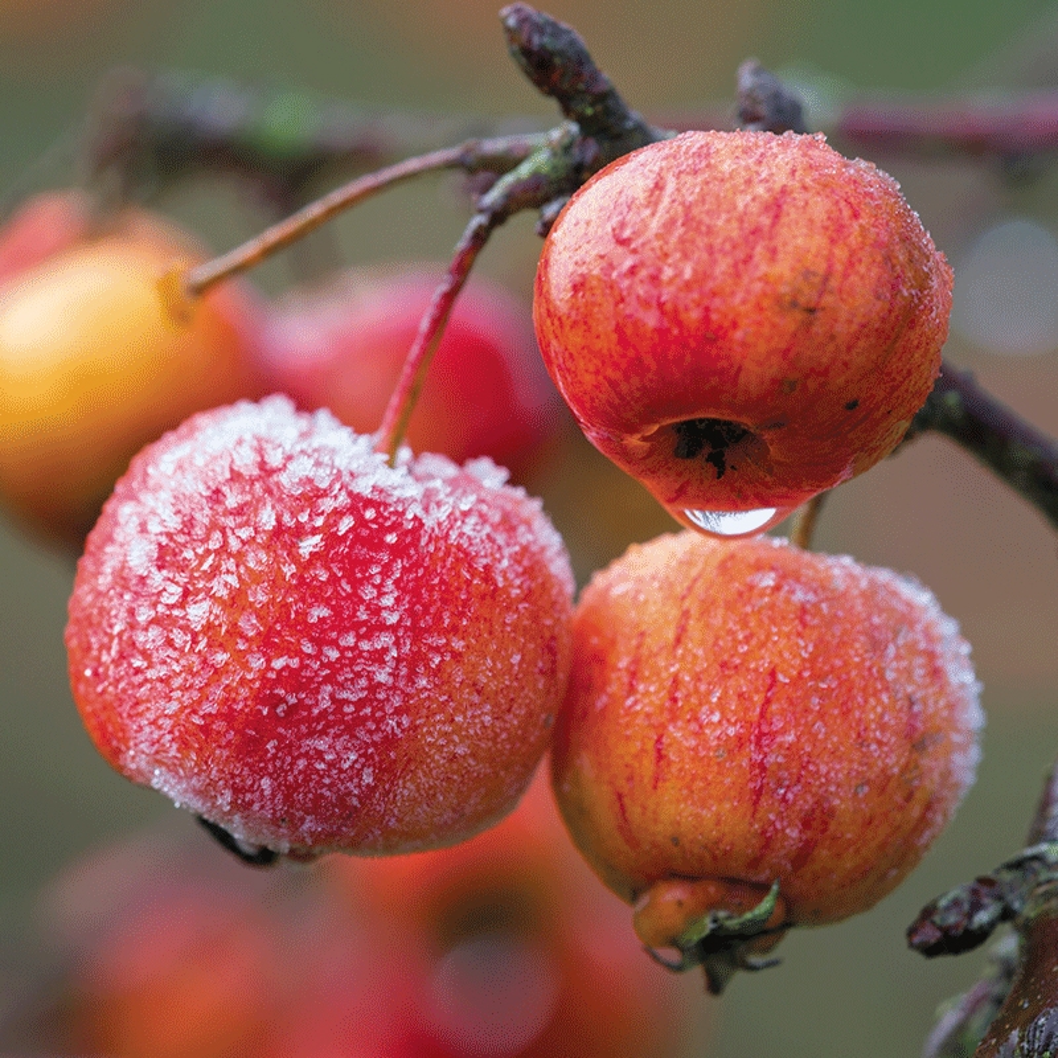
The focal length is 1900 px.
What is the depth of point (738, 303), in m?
0.103
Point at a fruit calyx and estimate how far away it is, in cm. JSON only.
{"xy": [712, 926], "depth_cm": 11.8}
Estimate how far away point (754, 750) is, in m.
0.116
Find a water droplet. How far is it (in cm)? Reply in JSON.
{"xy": [734, 521], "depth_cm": 11.7}
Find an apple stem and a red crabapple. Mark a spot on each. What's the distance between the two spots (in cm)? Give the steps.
Apple stem: pixel (353, 196), depth ≈ 12.6 cm
Red crabapple: pixel (320, 635), depth ≈ 11.3 cm
Difference in the image plane ≈ 2.8 cm
Depth difference = 12.6 - 11.3 = 1.3 cm
Total distance = √(difference in the image plane² + depth difference²) = √(2.8² + 1.3²) = 3.1 cm
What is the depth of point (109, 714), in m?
0.118
